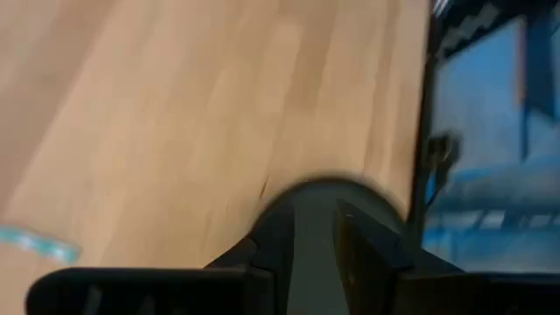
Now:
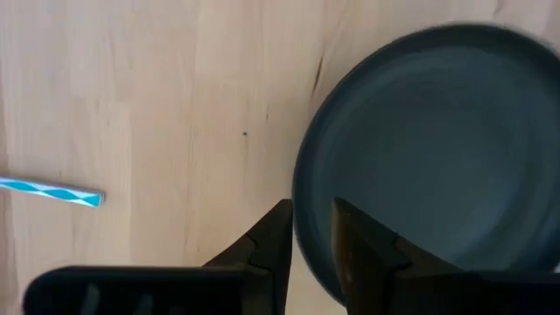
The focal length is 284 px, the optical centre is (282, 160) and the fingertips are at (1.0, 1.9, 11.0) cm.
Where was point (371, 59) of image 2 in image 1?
[304, 183]
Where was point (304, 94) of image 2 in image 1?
[253, 197]
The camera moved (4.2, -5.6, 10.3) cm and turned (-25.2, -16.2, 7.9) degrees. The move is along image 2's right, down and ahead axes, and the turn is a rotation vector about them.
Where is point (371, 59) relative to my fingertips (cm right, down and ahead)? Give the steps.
Same point in image 1: (304, 183)
Lens distortion: small, but the parallax is too slight for a reliable depth
Depth by eye: about 20.9 cm
Right of the camera = (x - centre x) * depth / focal length = (371 - 282) * 20.9 / 284 = 6.5 cm
Down from the camera = (y - centre y) * depth / focal length = (59 - 160) * 20.9 / 284 = -7.4 cm
Offset = (right, down, depth) - fingertips = (6.5, -7.4, 20.9) - (1.0, 1.9, 11.0) = (5.5, -9.3, 9.9) cm
Between the fingers? no
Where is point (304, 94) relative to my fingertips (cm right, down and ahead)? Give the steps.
Same point in image 1: (253, 197)
Lens distortion: small
Corrected for the turn = (253, 197) rotated by (25.2, 16.2, -7.9) degrees = (332, 66)
Disparity in x = 332 - 304 = 28 px
Pixels from centre = 332 - 282 = 50 px
Depth = (focal length * move right - pixels from centre * move ahead) / disparity = (284 * 4.2 - 50 * 10.3) / 28 = (1192.8 - 515) / 28 = 677.8 / 28 = 24.2 cm
Right of the camera = (x - centre x) * depth / focal length = (304 - 282) * 24.2 / 284 = 1.9 cm
Down from the camera = (y - centre y) * depth / focal length = (94 - 160) * 24.2 / 284 = -5.6 cm
Offset = (right, down, depth) - fingertips = (1.9, -5.6, 24.2) - (1.0, 1.9, 11.0) = (0.9, -7.5, 13.2) cm
Between the fingers? no
